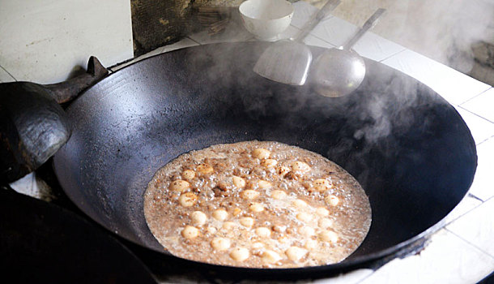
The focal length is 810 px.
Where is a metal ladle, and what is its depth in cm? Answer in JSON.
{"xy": [342, 65], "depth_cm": 162.6}
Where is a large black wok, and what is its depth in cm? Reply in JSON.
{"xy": [255, 107], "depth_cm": 178.6}
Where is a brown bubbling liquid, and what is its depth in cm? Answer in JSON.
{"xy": [257, 206], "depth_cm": 155.2}
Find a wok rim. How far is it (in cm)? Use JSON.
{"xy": [308, 268], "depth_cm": 125.7}
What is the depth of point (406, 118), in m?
1.69
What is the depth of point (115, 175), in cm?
157.8
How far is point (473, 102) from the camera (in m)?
1.73
